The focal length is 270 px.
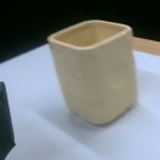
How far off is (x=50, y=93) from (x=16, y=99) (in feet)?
0.18

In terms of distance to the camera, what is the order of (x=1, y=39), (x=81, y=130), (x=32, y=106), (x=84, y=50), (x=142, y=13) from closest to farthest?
(x=84, y=50) < (x=81, y=130) < (x=32, y=106) < (x=1, y=39) < (x=142, y=13)

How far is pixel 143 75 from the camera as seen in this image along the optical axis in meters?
0.44

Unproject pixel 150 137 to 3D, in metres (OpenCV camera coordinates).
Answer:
(0.084, 0.068, 0.305)

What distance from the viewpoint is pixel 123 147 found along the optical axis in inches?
11.80

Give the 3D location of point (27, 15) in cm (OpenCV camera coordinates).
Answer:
(-16.5, -20.9, 91.5)

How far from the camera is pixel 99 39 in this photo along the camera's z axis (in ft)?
1.23

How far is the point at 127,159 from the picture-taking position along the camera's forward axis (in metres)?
0.28

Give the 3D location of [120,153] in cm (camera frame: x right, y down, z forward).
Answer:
(4.6, 8.3, 29.3)

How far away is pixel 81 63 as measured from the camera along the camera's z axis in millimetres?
296

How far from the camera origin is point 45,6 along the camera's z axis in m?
0.97

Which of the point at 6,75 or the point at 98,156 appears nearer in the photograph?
the point at 98,156

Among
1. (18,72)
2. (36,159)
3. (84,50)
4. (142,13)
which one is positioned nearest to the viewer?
(84,50)

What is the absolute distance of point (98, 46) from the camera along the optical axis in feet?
0.94

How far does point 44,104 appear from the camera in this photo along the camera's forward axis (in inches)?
16.50

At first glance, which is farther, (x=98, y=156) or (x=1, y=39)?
(x=1, y=39)

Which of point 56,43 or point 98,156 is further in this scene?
point 56,43

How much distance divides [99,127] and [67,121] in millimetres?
50

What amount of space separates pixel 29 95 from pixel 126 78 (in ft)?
0.61

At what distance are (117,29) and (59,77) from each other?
0.316ft

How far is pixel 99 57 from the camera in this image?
0.29 m

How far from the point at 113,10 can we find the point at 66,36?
1131 mm

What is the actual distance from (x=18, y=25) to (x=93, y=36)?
57.3 centimetres
